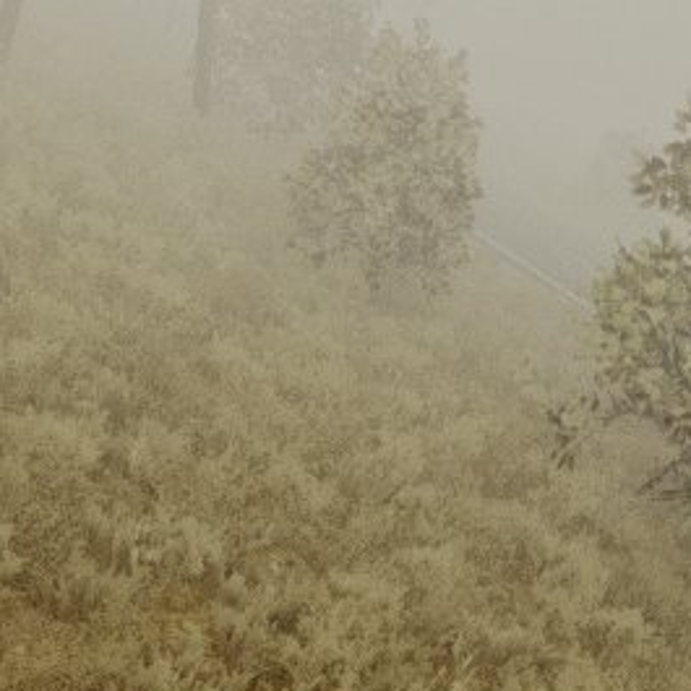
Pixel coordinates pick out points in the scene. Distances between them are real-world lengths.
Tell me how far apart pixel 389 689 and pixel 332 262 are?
7.11 meters

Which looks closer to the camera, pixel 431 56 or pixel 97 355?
pixel 97 355

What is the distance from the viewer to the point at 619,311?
7362 mm

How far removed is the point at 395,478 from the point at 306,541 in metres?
0.82

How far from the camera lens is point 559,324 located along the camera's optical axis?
13.9 metres

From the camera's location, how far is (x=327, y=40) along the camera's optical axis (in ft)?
54.6

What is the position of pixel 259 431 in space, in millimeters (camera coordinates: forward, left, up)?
(5963, 605, -655)

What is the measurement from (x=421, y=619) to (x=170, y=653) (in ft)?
5.44

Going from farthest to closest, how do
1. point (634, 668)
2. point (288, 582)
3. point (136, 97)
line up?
1. point (136, 97)
2. point (634, 668)
3. point (288, 582)

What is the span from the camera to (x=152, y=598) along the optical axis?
4.71 m

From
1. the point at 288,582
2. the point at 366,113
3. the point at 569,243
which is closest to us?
the point at 288,582

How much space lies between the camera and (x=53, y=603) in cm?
423

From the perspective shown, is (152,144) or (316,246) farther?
(152,144)

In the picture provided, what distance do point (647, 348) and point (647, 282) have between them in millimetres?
536

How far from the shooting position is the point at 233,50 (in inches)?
683

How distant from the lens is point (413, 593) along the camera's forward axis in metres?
5.14

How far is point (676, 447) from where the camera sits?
28.8 ft

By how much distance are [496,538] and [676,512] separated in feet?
8.87

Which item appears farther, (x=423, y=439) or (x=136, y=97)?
(x=136, y=97)

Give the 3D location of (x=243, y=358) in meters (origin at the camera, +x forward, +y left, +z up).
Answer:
(6.92, 0.81, -0.17)

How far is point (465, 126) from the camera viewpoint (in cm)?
1448

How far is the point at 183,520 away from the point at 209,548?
23 centimetres

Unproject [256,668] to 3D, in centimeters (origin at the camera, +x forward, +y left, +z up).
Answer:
(423, 47, -174)
